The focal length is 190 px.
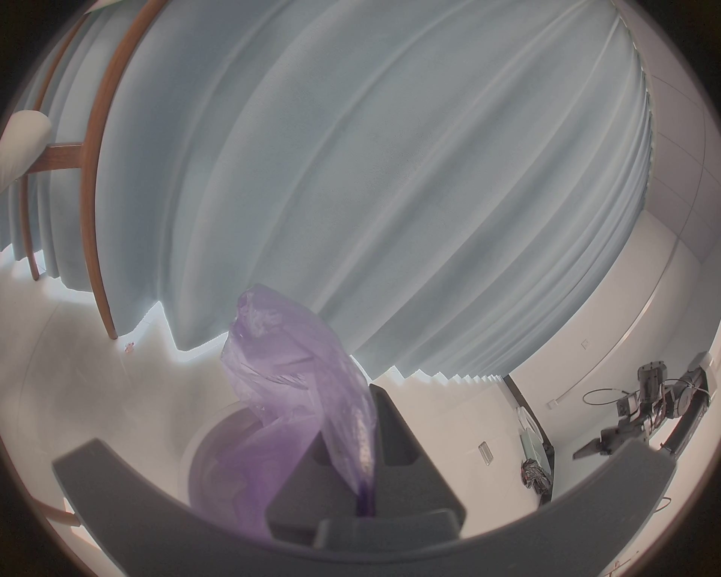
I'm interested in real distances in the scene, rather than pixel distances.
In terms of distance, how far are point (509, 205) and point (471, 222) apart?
18.5 centimetres

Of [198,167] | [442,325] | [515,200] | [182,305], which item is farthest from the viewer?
[442,325]

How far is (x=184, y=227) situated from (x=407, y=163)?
27.9cm

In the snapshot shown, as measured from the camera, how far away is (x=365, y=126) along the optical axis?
0.208 metres

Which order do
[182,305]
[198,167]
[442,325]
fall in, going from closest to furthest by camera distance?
[198,167] < [182,305] < [442,325]

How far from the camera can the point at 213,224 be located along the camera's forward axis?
20.5 centimetres

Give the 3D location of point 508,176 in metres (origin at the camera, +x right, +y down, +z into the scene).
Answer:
(0.260, -0.198, 0.261)

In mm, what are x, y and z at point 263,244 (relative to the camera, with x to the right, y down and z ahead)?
(-159, -73, 294)

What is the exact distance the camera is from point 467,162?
27.9 centimetres

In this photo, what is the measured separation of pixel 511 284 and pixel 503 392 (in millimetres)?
1590

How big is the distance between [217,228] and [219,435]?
25.5cm

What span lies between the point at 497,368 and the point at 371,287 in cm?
154.0

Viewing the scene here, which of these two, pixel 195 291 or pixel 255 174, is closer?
pixel 255 174

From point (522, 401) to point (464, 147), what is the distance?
2315mm

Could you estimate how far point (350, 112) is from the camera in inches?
7.95

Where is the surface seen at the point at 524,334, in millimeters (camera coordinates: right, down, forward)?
(1007, 280, 957)

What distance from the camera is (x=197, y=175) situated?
0.146 m

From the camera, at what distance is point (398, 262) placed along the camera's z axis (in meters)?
0.358

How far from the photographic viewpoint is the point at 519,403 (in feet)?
4.762

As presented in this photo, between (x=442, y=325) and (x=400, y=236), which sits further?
(x=442, y=325)

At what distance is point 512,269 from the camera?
1.679ft

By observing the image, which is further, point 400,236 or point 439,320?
point 439,320

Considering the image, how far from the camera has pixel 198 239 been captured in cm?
20.1
